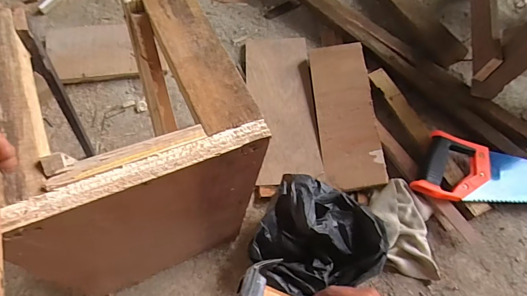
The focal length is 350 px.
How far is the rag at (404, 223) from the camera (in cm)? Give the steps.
Opposite edges: (391, 178), (426, 279)
Real span ≈ 17.4 cm
Apparent span = √((426 - 391)² + (279 - 178)²) = 107 px
Distance from the camera = focal length × real span / apparent span = 350 × 17.4 / 107 = 56.9 cm
